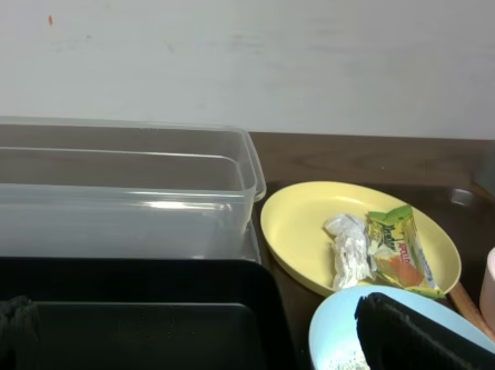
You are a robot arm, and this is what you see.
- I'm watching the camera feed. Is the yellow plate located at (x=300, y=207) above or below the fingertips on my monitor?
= above
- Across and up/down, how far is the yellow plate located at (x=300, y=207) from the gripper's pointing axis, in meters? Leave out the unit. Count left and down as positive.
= (-0.119, 0.131)
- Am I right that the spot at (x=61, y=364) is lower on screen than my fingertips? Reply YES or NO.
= YES
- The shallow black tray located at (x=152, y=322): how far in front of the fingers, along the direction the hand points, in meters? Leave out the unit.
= 0.135
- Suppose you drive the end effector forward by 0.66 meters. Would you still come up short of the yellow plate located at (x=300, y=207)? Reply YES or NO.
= NO
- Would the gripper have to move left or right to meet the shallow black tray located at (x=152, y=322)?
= left
